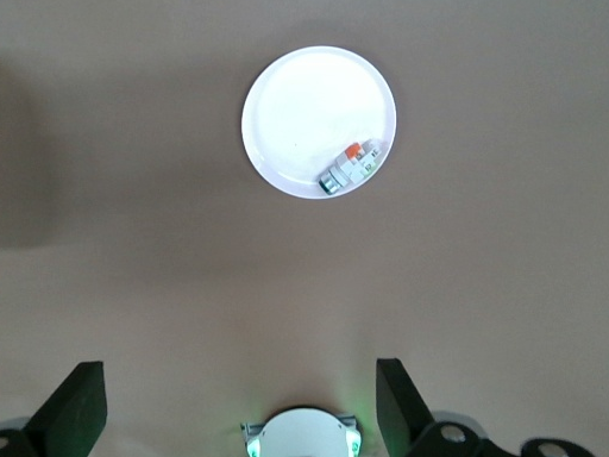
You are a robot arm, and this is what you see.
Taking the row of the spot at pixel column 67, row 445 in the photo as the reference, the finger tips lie above it.
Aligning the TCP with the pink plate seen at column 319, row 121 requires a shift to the right.
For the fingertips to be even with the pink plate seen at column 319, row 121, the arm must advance 41.6 centimeters.
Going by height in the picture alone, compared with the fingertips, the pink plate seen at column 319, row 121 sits higher.
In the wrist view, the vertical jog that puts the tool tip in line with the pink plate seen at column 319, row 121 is 10.9 centimeters up.
